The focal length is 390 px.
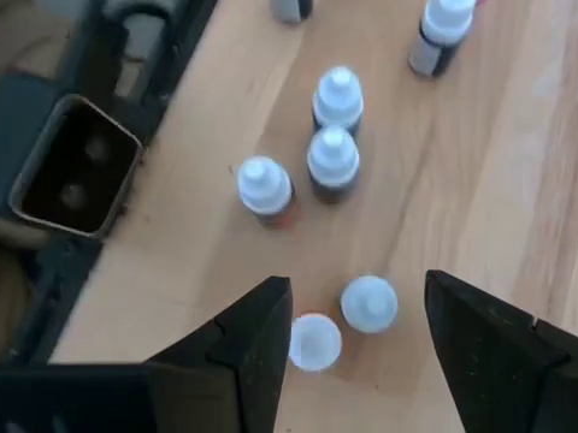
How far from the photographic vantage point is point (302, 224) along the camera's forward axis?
0.529 feet

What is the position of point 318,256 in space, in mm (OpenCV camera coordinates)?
(12, 16, 158)

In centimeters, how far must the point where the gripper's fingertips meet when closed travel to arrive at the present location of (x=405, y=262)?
5.3

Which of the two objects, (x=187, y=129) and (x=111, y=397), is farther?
(x=187, y=129)

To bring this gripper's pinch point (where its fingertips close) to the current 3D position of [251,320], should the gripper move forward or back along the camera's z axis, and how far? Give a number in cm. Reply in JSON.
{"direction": "back", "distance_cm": 3.2}

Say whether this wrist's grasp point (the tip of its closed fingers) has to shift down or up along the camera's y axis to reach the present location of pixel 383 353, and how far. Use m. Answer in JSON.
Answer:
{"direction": "down", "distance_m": 0.033}

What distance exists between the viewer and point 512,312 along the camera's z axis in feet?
0.25

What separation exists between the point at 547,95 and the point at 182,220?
0.17 meters

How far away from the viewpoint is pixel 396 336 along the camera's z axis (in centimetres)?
14.8

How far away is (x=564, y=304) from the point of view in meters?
0.14

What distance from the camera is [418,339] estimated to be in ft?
0.48

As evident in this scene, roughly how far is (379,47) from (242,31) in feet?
0.21

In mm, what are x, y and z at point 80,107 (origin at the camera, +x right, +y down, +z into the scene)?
(-66, -35, 131)

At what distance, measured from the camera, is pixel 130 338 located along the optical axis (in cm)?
15.9

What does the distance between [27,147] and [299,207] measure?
0.304 feet

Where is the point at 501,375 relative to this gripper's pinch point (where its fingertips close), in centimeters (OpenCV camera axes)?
(1.8, 0.9, -4.1)

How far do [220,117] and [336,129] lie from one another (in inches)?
2.79

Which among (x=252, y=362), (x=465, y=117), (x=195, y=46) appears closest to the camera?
(x=252, y=362)

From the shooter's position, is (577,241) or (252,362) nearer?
(252,362)

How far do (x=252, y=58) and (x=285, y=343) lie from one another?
0.13m

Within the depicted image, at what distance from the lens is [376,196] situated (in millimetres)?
161

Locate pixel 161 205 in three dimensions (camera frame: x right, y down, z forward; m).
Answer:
(-0.053, -0.005, 0.169)

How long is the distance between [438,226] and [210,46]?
5.13 inches

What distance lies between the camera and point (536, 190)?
6.06 inches

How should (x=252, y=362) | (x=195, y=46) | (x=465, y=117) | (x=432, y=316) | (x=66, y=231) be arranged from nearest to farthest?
(x=252, y=362) < (x=432, y=316) < (x=66, y=231) < (x=465, y=117) < (x=195, y=46)

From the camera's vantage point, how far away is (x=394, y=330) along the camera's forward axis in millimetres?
149
